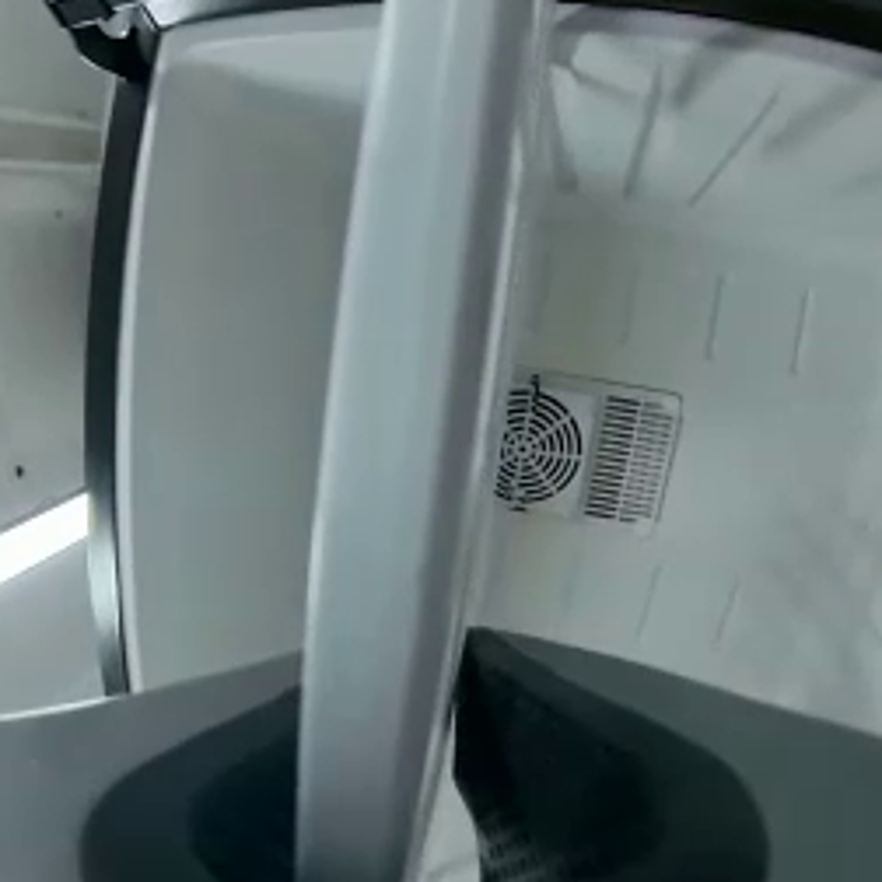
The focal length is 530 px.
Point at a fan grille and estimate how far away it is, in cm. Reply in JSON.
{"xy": [540, 449], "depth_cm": 37.0}
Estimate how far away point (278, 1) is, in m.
0.160
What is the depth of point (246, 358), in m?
0.270
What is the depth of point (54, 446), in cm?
234.7
